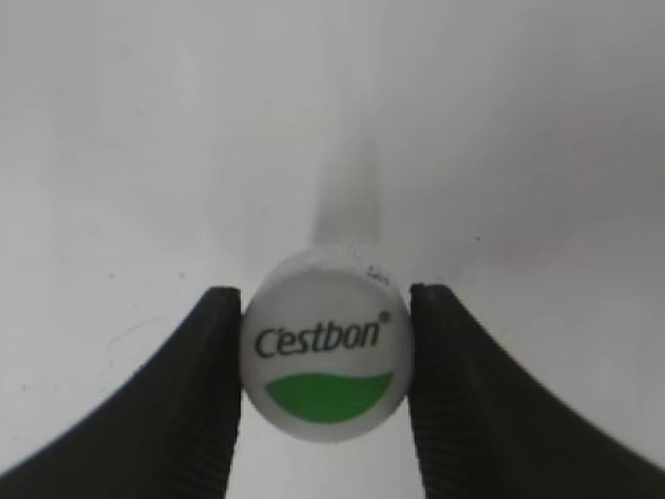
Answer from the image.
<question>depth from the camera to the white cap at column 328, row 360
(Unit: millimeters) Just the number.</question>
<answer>110</answer>
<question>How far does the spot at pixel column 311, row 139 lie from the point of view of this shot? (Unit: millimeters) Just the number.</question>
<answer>132</answer>
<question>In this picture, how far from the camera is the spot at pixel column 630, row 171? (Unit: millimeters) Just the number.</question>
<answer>131</answer>
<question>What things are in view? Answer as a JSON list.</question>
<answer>["bottle cap", "gripper fingers", "pale surface"]</answer>
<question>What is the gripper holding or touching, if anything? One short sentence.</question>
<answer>It appears to be holding a bottle by its white cap with a green patch.</answer>
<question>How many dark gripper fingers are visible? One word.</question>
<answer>Two</answer>
